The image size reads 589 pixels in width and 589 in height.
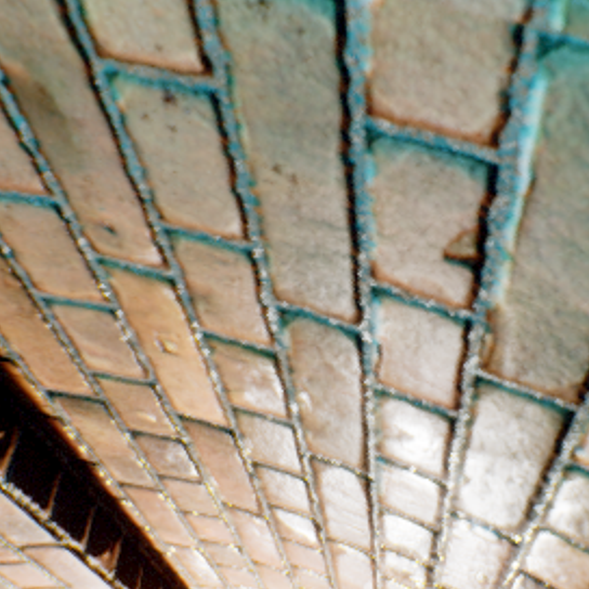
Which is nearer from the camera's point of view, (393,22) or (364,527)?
(393,22)

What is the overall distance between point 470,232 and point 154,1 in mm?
235

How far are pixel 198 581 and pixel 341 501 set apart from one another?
877 mm

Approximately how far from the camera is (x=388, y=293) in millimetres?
530

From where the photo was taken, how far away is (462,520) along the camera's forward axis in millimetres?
808

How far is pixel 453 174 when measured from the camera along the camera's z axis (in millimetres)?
404

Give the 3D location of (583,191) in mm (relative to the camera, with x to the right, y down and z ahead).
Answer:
(160, -57, 365)

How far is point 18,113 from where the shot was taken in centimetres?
55

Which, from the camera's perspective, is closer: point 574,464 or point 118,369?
point 574,464

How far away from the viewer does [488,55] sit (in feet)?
1.09

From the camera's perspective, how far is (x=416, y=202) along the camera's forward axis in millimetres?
438

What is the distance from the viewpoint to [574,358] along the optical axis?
48cm

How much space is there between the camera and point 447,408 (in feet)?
2.04

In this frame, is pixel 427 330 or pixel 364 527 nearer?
pixel 427 330

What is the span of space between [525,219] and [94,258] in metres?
0.43

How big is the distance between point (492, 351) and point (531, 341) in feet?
0.13

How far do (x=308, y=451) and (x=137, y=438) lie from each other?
0.97 feet

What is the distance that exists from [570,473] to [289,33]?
447 mm

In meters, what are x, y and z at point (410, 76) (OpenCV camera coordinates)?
(0.06, -0.12, 0.37)

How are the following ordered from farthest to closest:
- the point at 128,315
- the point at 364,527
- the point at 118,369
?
the point at 364,527 > the point at 118,369 > the point at 128,315

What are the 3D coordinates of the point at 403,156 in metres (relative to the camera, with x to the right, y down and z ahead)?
(0.07, -0.08, 0.41)

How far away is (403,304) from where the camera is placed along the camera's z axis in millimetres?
531

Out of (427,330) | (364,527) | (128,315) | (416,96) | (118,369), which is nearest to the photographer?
(416,96)
